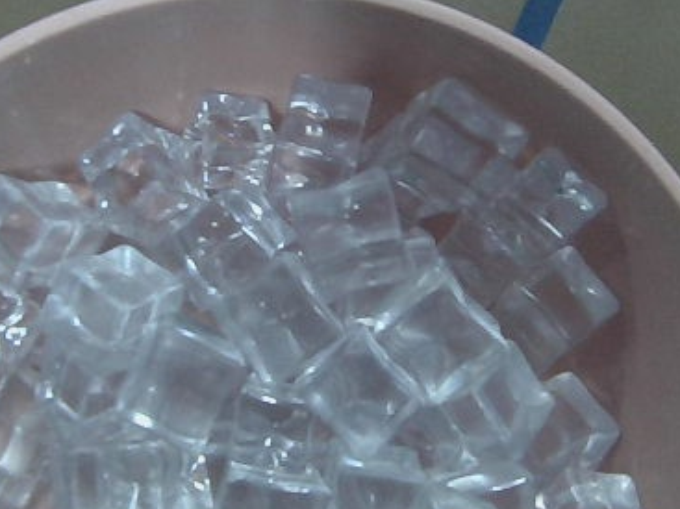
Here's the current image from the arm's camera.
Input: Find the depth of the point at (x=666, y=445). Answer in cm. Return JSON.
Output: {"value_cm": 20.3}
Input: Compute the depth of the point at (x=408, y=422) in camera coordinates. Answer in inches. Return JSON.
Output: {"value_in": 8.0}
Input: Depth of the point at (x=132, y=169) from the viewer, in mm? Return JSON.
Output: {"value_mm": 210}
